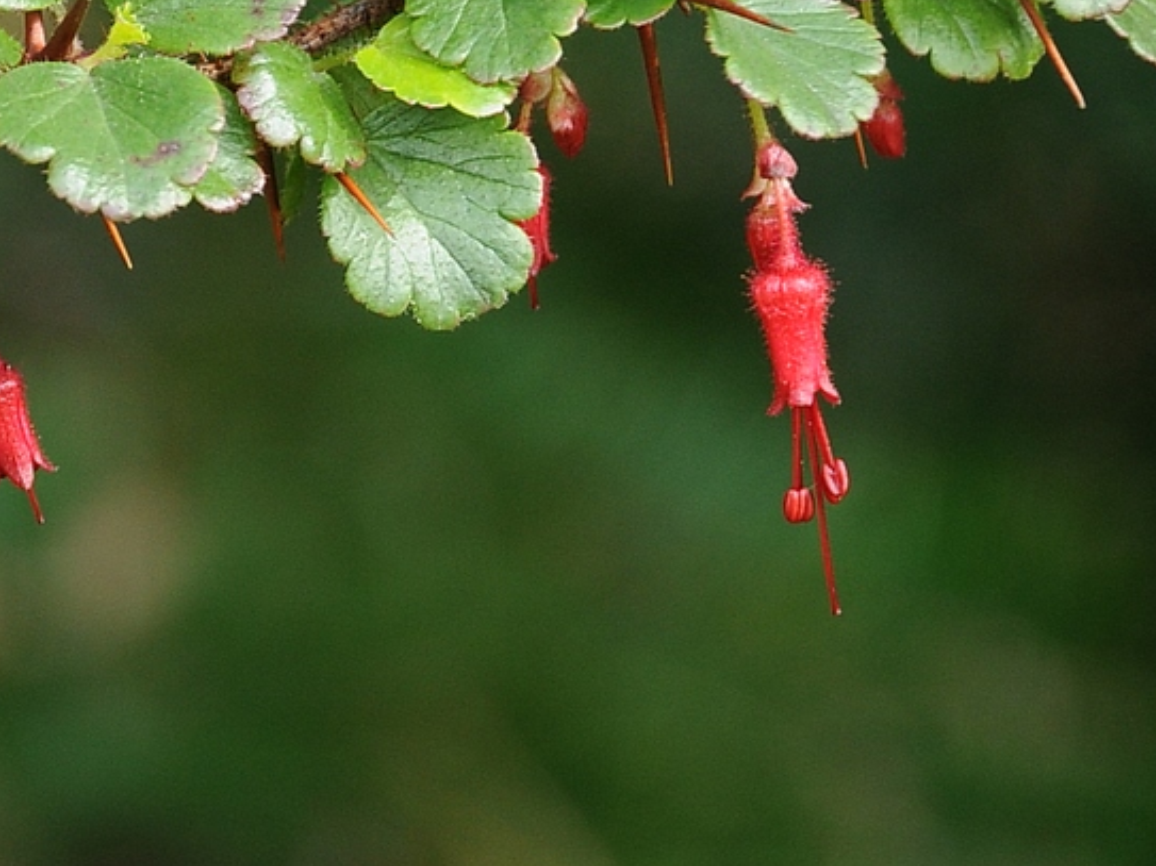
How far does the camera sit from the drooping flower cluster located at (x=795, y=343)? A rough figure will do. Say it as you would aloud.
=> two hundred forty-two millimetres
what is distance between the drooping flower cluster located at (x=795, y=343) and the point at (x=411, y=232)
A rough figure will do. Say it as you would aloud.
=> thirty-one millimetres
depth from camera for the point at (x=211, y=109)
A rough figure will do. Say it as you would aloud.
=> two hundred eighteen millimetres
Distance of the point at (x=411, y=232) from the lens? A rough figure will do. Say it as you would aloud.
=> two hundred twenty-eight millimetres
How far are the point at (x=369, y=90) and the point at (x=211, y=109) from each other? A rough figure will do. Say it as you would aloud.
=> sixteen millimetres
